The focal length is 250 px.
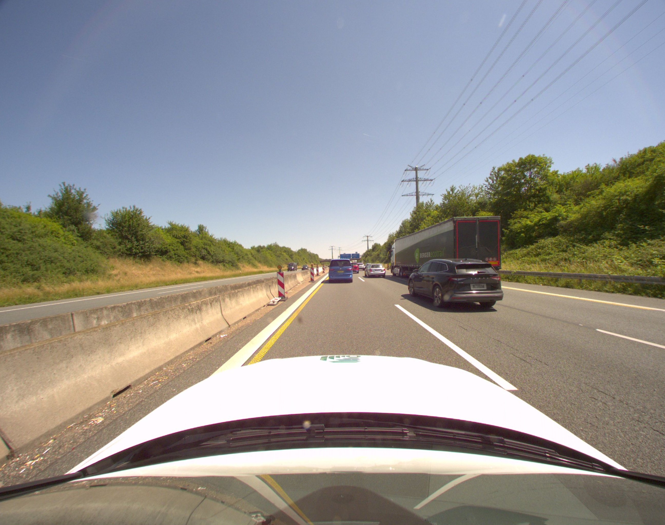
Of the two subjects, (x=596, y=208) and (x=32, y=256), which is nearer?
(x=596, y=208)

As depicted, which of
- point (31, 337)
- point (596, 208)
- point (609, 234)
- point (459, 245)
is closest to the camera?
point (31, 337)

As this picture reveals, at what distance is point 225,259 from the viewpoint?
54.3 m

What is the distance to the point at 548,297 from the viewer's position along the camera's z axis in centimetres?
1000

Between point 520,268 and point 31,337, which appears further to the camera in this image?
point 520,268

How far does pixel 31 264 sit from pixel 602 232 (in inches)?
1685

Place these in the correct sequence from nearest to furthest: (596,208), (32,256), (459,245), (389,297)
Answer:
(389,297) → (459,245) → (596,208) → (32,256)

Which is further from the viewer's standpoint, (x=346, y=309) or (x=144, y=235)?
(x=144, y=235)

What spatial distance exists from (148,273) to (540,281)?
41.1m

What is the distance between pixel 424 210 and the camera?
197 ft

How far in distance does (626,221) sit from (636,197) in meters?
1.83

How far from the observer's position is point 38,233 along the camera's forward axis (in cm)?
2249

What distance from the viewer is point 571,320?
20.4 ft

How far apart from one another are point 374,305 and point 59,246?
30560 millimetres

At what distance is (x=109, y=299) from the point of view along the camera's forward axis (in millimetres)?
15762

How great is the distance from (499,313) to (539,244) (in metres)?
19.3

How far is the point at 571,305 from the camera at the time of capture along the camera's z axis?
8.14 meters

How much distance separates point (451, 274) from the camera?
7572 mm

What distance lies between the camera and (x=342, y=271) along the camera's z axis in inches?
745

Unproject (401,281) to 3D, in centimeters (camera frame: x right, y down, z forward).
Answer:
(513, 159, 1993)

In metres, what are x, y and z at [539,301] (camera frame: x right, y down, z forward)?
(7.23, 1.43, 8.90)

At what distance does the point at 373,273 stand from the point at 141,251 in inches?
1262

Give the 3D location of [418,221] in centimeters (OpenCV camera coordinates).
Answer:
(1903, -914, 5843)
